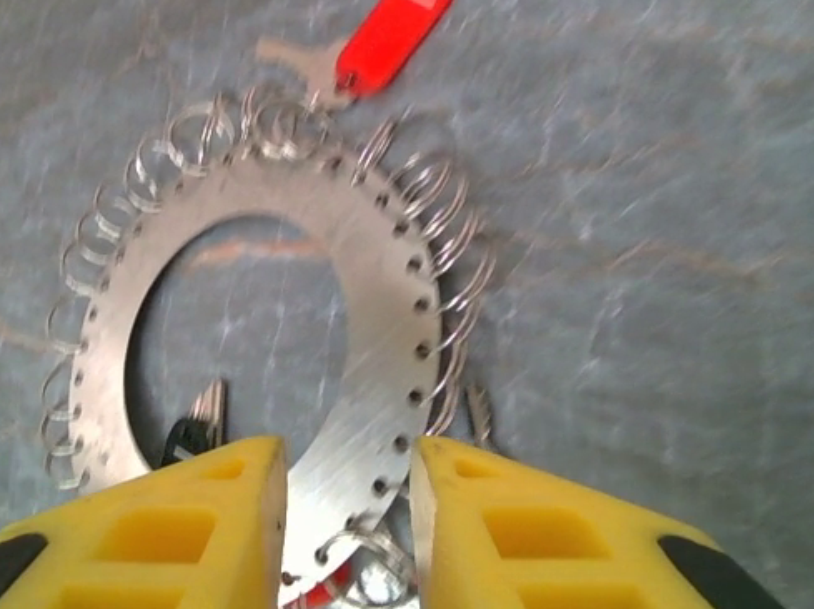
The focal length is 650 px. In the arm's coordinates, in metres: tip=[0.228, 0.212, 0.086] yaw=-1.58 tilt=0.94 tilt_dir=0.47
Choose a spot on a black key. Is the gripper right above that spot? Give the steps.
Black key: at (197, 426)
Spot straight below the gripper: (515, 462)
Error right in the picture: about -0.095 m
Error up in the picture: about 0.010 m
Picture right, in the arm's axes = (cos(yaw), sin(yaw)) = (cos(-1.58), sin(-1.58)) = (-0.009, -1.000)
Picture up, in the arm's axes = (-sin(yaw), cos(yaw)) = (1.000, -0.009)
Move = error right * picture right + error up * picture up = -0.095 * (-0.009, -1.000) + 0.010 * (1.000, -0.009) = (0.011, 0.095) m
Target = tip + move = (0.228, 0.212) + (0.011, 0.095) = (0.239, 0.307) m
Length of the move = sqrt(0.011^2 + 0.095^2) = 0.096 m
Lined up (within 0.02 m)? 0.096 >= 0.02, so no
